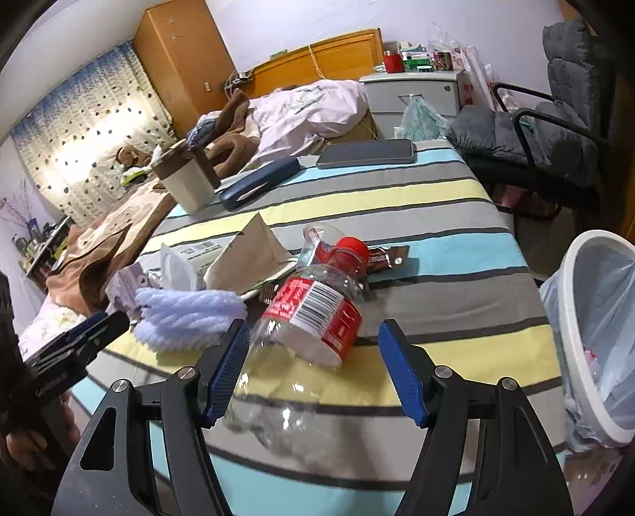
<question>Say the depth of the spot at (291, 110). (in cm) No need to be exact.</question>
<answer>That's 94 cm.</answer>
<question>Which has more distance from the camera: the spot at (117, 263) or the spot at (356, 273)?</question>
<answer>The spot at (117, 263), it's more distant.</answer>
<question>If you stretched a string from the spot at (356, 273) straight to the spot at (512, 343), how long would it be, in cm? No need to be exact.</question>
<answer>It's about 13 cm.</answer>
<question>Can you estimate how far the spot at (291, 110) is from the spot at (117, 263), in cm? No need to be exact.</question>
<answer>About 92 cm.</answer>
<question>Which one's further back, the spot at (118, 230) or the spot at (203, 300)?</question>
<answer>I think the spot at (118, 230).</answer>
